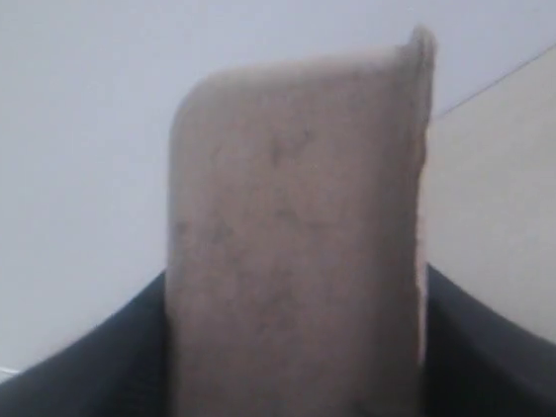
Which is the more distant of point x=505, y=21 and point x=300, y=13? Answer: The more distant is point x=505, y=21.
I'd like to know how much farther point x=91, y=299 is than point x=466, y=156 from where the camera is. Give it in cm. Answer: By about 12.1 centimetres.
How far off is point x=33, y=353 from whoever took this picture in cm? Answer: 66.8 centimetres, roughly.
